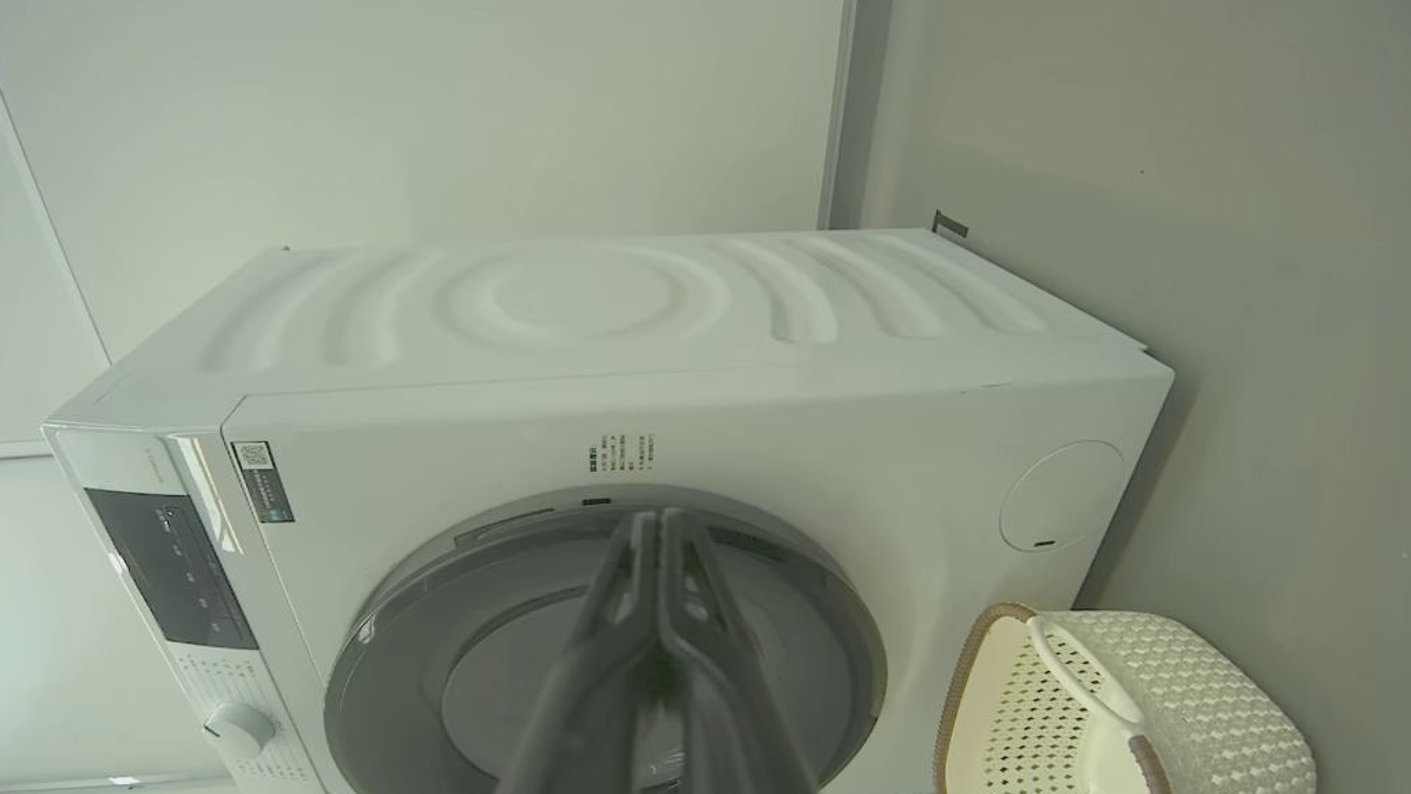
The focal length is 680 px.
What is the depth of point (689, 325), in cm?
55.6
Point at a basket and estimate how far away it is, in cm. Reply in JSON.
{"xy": [1094, 755], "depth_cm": 62.6}
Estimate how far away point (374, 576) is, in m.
0.488
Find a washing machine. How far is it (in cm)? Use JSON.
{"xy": [370, 448], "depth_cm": 43.3}
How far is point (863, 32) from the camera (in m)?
0.929
